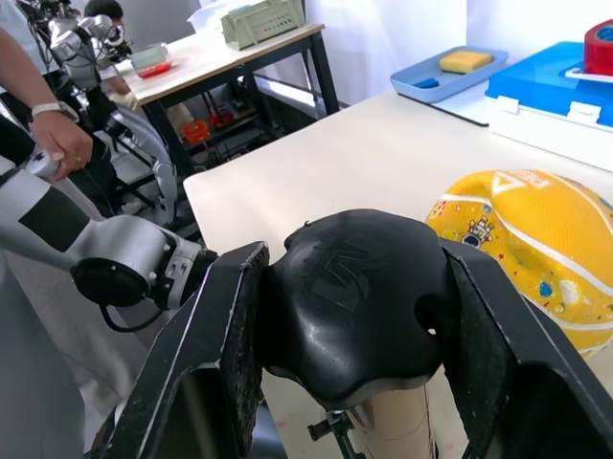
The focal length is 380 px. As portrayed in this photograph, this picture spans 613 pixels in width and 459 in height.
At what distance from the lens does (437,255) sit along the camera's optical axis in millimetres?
79

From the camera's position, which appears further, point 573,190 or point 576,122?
point 576,122

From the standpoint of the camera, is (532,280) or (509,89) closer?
(532,280)

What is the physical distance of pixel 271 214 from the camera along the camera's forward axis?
635 mm

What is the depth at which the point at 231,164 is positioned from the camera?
32.58 inches

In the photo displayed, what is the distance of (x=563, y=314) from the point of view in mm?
242

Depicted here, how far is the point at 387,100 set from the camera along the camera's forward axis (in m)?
0.866

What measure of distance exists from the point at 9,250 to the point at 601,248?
0.464 meters

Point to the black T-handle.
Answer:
(337, 426)

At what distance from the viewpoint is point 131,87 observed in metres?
1.425

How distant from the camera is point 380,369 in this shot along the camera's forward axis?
2.51 inches

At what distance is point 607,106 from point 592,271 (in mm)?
338

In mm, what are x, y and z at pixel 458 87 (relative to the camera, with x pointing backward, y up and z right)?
(-772, 287, 316)

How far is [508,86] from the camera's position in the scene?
0.571 meters

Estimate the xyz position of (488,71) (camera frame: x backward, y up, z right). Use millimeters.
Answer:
(-777, 324, 382)

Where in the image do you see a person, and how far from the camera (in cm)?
[57,134], 62.1 cm

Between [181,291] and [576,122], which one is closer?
[181,291]

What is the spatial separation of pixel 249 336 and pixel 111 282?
11.80 inches
